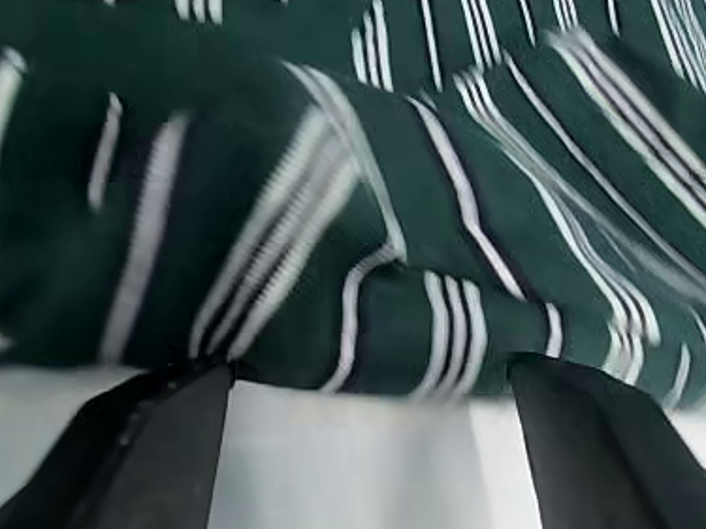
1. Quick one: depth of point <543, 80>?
17.1 centimetres
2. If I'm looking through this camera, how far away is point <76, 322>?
8.5 centimetres
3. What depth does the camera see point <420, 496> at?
11.0 centimetres
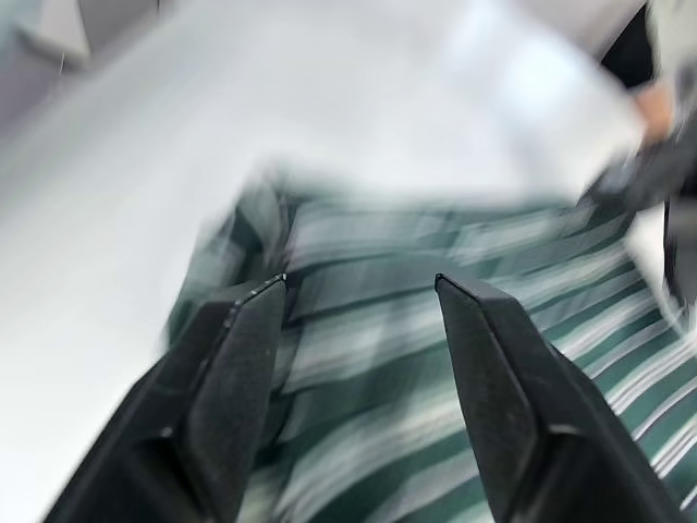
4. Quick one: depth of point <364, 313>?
13.2 centimetres
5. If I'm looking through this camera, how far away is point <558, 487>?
5.4 centimetres
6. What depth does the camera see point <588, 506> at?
5.0 centimetres
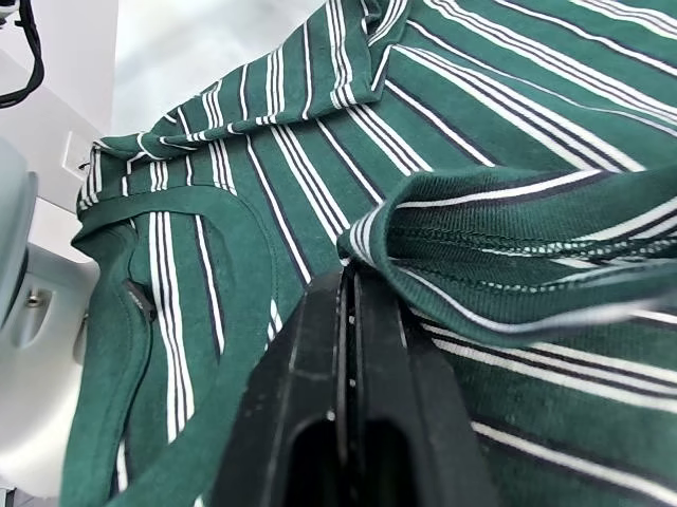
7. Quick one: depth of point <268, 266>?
14.0 centimetres
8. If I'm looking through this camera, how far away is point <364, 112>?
16.8 centimetres
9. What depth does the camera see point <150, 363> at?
13.4 centimetres
